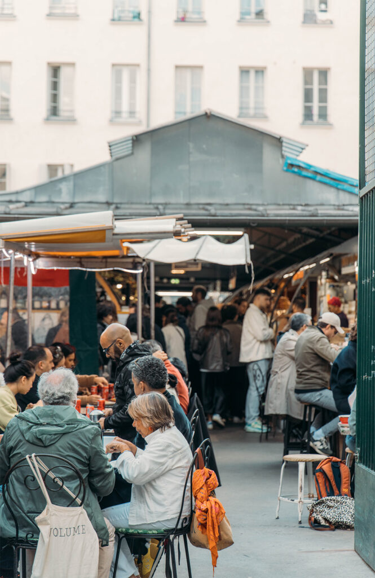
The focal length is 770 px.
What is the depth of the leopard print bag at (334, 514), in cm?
639.8
